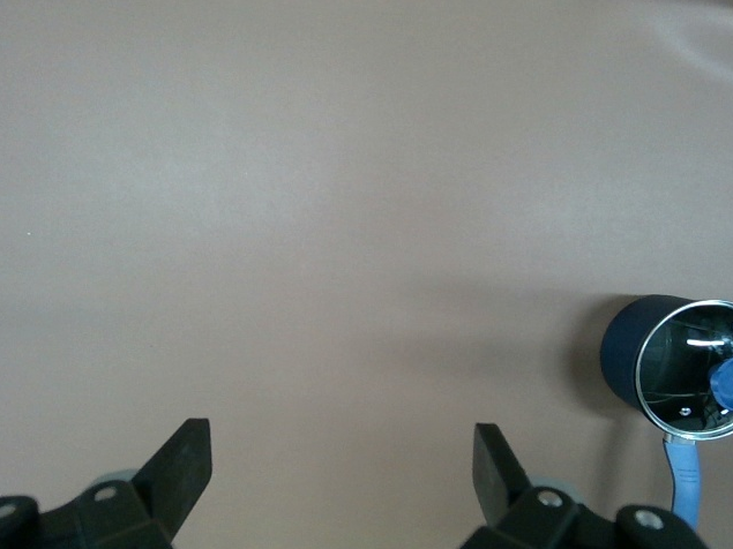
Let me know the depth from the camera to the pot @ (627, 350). 0.539 metres
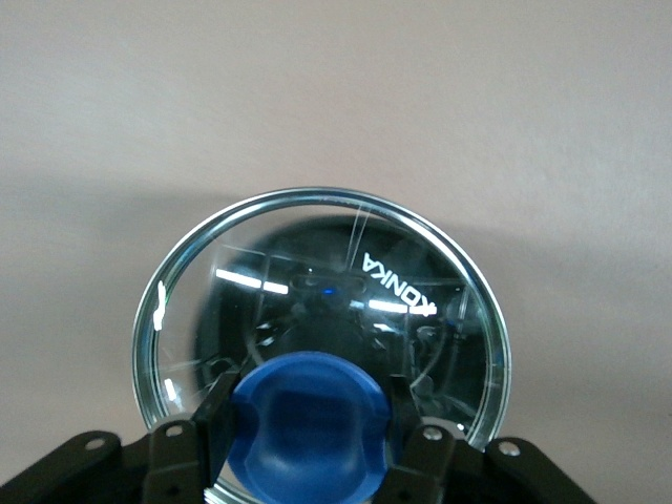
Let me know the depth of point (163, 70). 0.280 metres
